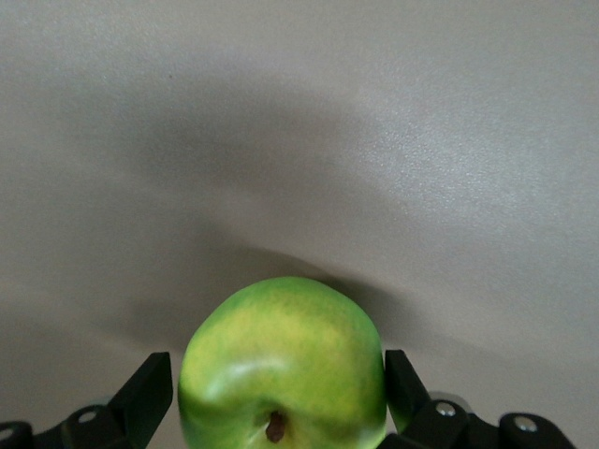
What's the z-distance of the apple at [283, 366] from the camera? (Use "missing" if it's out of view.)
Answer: 11.6 centimetres
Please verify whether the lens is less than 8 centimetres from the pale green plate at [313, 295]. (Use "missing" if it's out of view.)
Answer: missing
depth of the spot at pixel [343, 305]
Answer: 13.5 centimetres
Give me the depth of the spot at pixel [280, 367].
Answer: 11.6 centimetres
